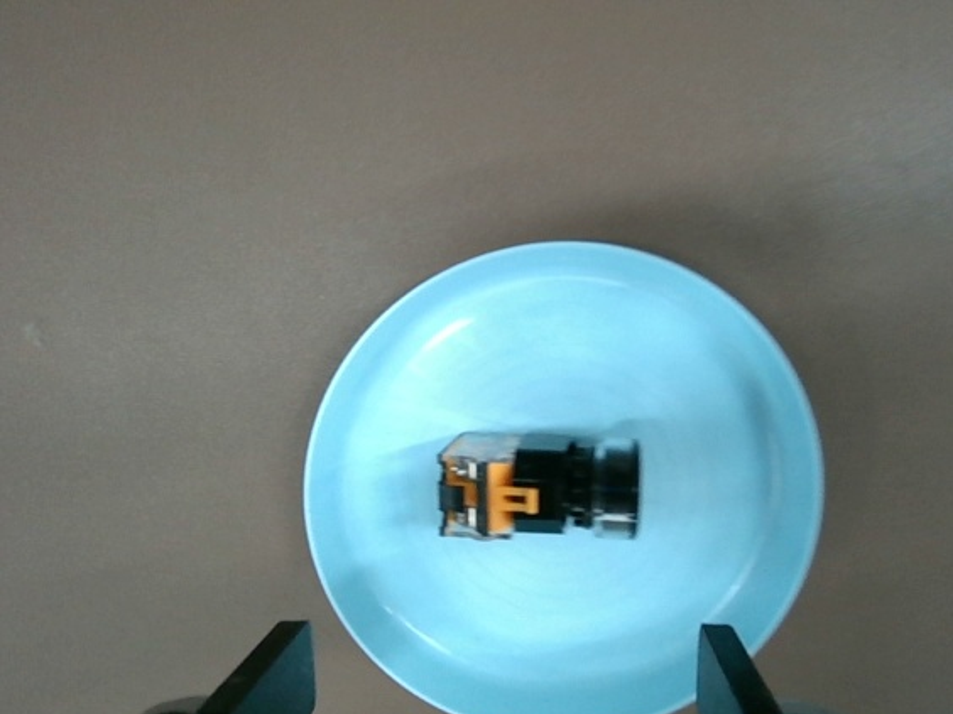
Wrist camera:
What left-right shift would put the TCP in line with the blue plate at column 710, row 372 (centimetres)? Right 7.0 cm.
The gripper should point straight at the orange switch. How far must it move in each in-plane direction (centimetres)? Right 0.8 cm; up 3.3 cm.
how far ahead along the gripper direction is the orange switch
(in centimetres) 5.0 cm.
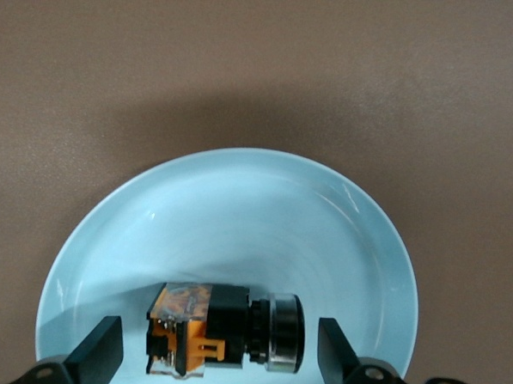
What left-right shift would put the TCP in line with the shallow pale-blue round plate at column 221, row 198 (centimetres)? Right 0.1 cm.
The gripper should point straight at the orange switch at column 221, row 331. How far must it move in each in-plane direction (centimetres)? Right 0.2 cm; up 1.4 cm.
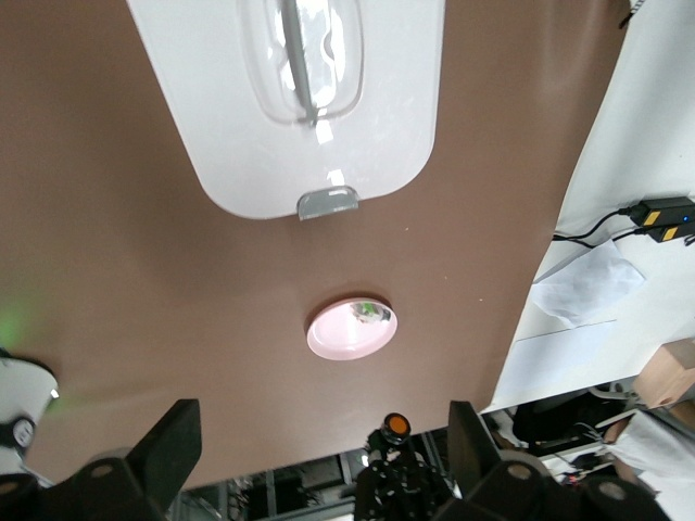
What left-right shift would put the TCP in line with the box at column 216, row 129 (centimetres)? Left 10.8 cm.
